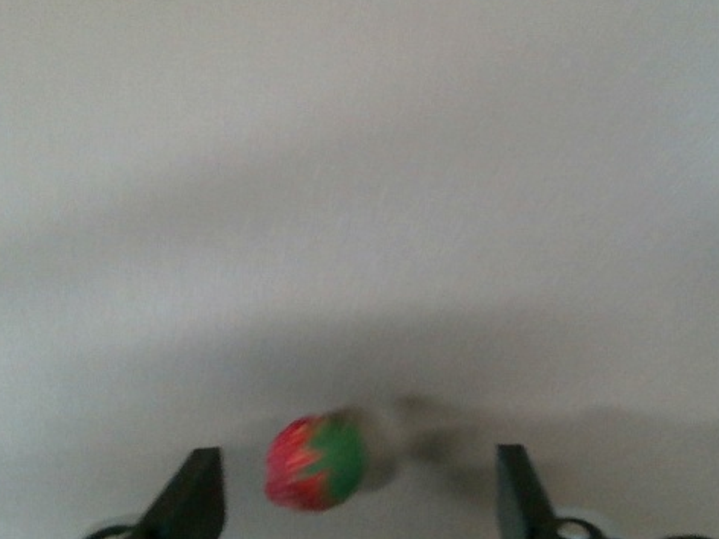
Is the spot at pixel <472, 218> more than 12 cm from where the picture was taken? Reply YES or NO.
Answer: YES.
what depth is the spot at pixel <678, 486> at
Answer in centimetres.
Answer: 17.3
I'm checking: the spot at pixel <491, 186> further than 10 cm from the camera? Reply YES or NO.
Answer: YES.
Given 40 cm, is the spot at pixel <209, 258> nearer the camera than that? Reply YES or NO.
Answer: YES.
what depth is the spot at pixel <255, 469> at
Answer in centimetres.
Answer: 23.0
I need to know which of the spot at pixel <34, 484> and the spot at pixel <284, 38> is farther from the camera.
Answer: spot at pixel <34, 484>
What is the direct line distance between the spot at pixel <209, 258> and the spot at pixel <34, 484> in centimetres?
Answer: 14.0
